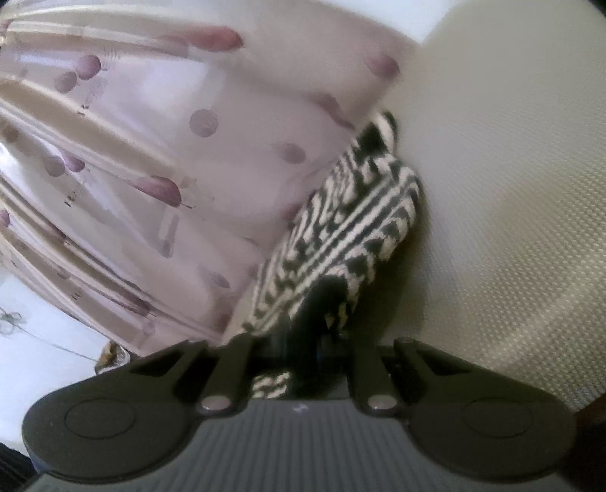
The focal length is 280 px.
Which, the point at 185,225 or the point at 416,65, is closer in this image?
the point at 416,65

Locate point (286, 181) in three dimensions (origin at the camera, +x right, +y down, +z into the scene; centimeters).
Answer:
(-3.3, -17.4, 70.0)

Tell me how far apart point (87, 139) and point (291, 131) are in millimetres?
571

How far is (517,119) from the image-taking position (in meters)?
0.146

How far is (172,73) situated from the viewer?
530mm

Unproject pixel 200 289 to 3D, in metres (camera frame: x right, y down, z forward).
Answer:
(-0.337, 0.130, 0.916)

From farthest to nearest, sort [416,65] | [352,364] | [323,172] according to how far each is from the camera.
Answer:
[323,172]
[416,65]
[352,364]

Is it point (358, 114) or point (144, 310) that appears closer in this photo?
point (358, 114)

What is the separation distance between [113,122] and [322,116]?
549 mm

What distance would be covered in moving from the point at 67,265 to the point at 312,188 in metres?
0.994

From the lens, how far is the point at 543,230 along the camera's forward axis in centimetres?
10.5

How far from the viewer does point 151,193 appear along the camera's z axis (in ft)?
2.162

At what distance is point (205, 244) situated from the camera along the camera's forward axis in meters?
0.839

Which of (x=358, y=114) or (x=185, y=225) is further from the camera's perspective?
(x=185, y=225)

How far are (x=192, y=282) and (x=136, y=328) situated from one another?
18.91 inches

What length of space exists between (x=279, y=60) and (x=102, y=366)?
140.0 centimetres

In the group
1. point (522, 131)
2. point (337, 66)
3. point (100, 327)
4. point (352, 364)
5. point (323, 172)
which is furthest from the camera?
point (100, 327)

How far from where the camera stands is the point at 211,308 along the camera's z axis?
95.5 cm

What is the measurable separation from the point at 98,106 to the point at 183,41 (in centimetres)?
33.6

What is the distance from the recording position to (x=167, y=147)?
63.8 cm

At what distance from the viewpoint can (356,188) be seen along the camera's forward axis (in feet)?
0.937

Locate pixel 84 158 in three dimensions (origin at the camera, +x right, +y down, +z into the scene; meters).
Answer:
(-0.611, -0.261, 0.599)

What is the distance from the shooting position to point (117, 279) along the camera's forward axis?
843 mm
